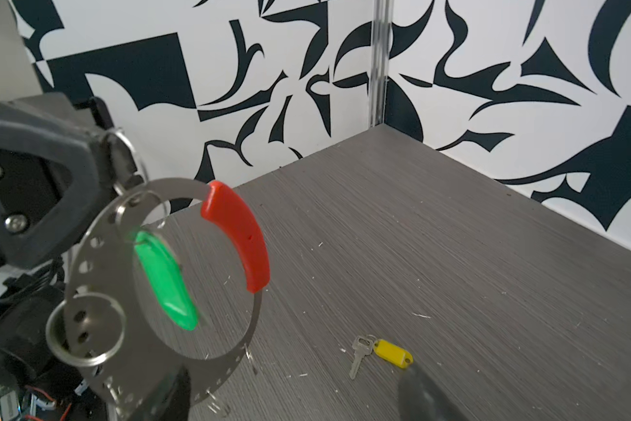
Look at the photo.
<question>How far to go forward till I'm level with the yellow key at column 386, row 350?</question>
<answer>Approx. 8.4 inches.</answer>
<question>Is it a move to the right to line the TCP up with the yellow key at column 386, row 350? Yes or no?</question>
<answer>Yes.</answer>
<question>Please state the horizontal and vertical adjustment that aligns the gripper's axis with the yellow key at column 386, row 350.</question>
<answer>Right 4.6 inches and down 10.1 inches.</answer>
